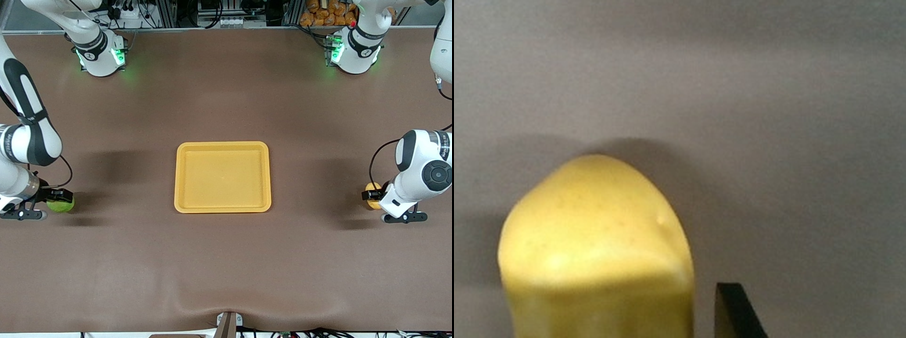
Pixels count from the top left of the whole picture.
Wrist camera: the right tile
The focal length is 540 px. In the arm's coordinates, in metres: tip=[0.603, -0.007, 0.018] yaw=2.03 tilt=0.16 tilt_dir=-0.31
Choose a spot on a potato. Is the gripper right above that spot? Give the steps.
Potato: pixel (598, 305)
Spot straight below the gripper: (582, 324)
Gap right in the image ≈ 0.011 m
Gap up in the image ≈ 0.028 m
Image right, in the arm's axes = (cos(yaw), sin(yaw)) = (cos(2.03), sin(2.03)) = (-0.443, 0.896)
Image up, in the arm's axes = (-sin(yaw), cos(yaw)) = (-0.896, -0.443)
Move = gap right × image right + gap up × image up = 0.011 × (-0.443, 0.896) + 0.028 × (-0.896, -0.443) = (-0.030, -0.003) m
New position = tip + move = (0.603, -0.007) + (-0.030, -0.003) = (0.573, -0.010) m
Length of the move = √((-0.030)² + (-0.003)²) = 0.030 m
Lined up (within 0.02 m)? 0.030 ≥ 0.02, so no
